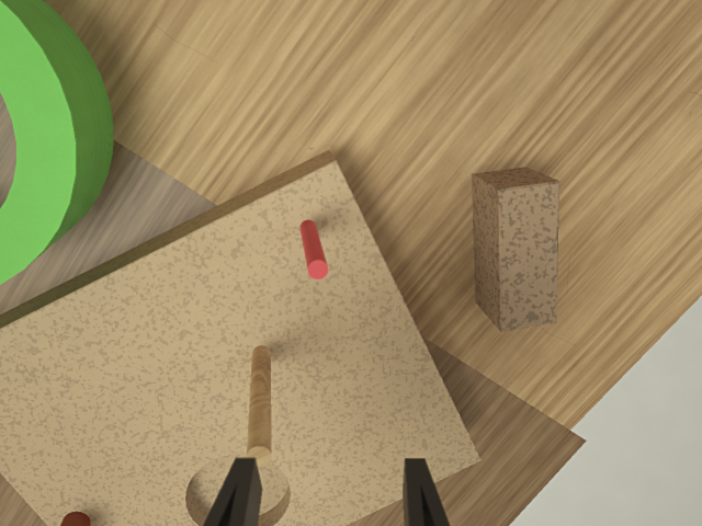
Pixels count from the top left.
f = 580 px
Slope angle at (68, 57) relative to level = 90°
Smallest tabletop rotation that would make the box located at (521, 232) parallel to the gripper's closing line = 85°
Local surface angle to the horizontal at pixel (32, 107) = 0°
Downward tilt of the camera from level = 69°
